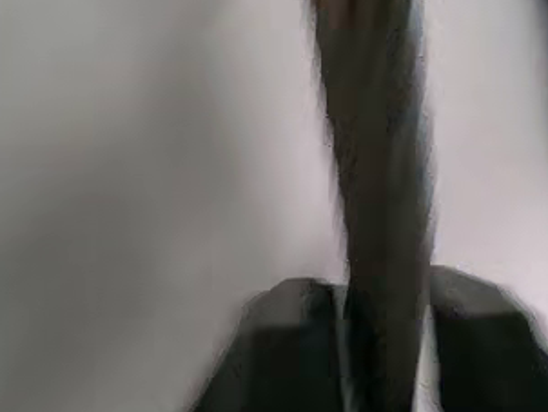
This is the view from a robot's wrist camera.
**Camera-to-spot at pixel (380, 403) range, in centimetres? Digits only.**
8.0

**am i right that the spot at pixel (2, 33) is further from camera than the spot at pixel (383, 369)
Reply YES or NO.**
YES

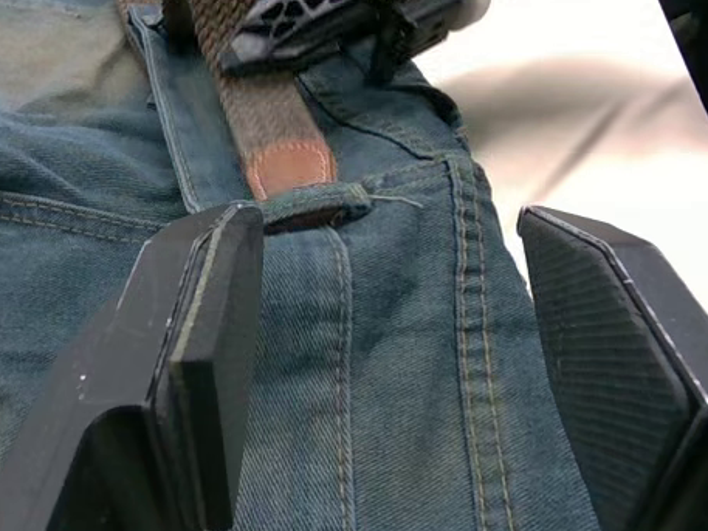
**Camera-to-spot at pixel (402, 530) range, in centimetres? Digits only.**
16.1

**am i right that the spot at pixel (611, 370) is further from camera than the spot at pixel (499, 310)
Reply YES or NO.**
NO

